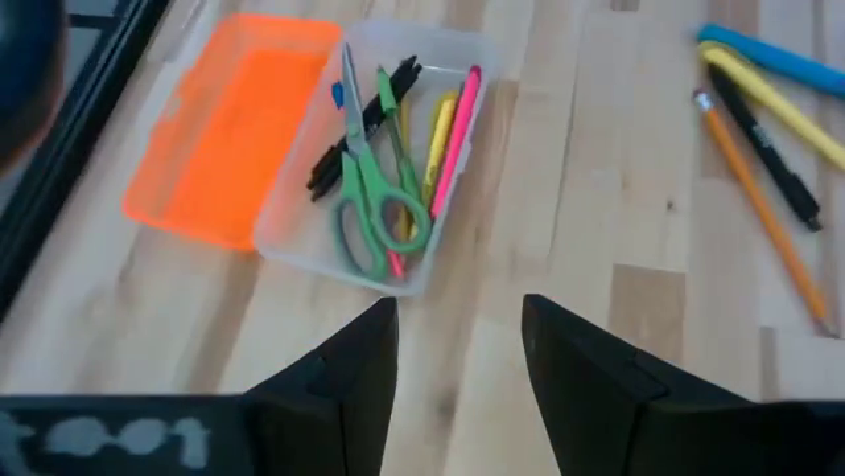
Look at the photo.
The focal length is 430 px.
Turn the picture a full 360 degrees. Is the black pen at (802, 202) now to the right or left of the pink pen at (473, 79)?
right

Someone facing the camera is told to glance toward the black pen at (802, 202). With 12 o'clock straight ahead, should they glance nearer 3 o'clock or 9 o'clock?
9 o'clock

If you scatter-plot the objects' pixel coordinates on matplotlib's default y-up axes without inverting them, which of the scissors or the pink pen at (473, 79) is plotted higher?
the scissors

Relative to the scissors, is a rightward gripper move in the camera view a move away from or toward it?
away from

